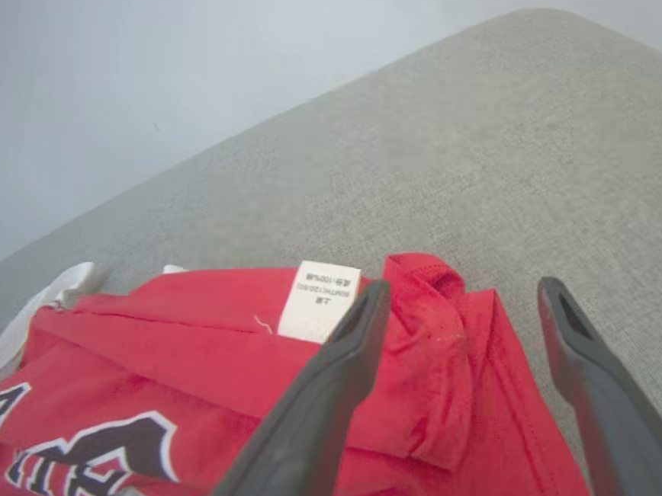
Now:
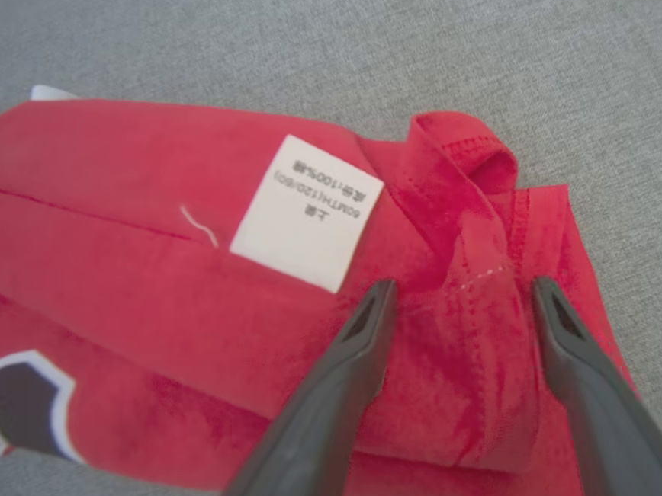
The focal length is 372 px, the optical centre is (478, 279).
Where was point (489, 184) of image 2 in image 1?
[444, 293]
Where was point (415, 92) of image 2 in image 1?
[398, 247]
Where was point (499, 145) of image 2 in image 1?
[448, 269]
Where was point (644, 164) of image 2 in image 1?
[549, 271]
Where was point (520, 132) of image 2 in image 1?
[465, 262]
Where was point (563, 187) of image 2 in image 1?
[492, 289]
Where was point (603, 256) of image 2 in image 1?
[527, 334]
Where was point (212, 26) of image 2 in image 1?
[275, 223]
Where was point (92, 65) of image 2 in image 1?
[196, 252]
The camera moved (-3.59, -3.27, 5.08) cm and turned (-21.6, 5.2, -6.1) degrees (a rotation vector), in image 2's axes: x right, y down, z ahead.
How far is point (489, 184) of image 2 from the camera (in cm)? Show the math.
Same point in image 1: (444, 293)
Lens distortion: small
With the camera's turn undone = (444, 293) rotated by (21.6, -5.2, 6.1) degrees = (413, 141)
Disparity in x = 413 − 489 = -76 px
Pixels from centre = 413 − 478 = -65 px
Depth = (focal length × move right − pixels from centre × move ahead) / disparity = (372 × (-3.59) − (-65) × 5.08) / (-76) = (-1335.48 − (-330.2)) / (-76) = -1005.28 / (-76) = 13.2 cm
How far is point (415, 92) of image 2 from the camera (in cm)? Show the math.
Same point in image 1: (398, 247)
Lens distortion: small
With the camera's turn undone = (398, 247) rotated by (21.6, -5.2, 6.1) degrees = (362, 78)
Disparity in x = 362 − 415 = -53 px
Pixels from centre = 362 − 478 = -116 px
Depth = (focal length × move right − pixels from centre × move ahead) / disparity = (372 × (-3.59) − (-116) × 5.08) / (-53) = (-1335.48 − (-589.28)) / (-53) = -746.2 / (-53) = 14.1 cm
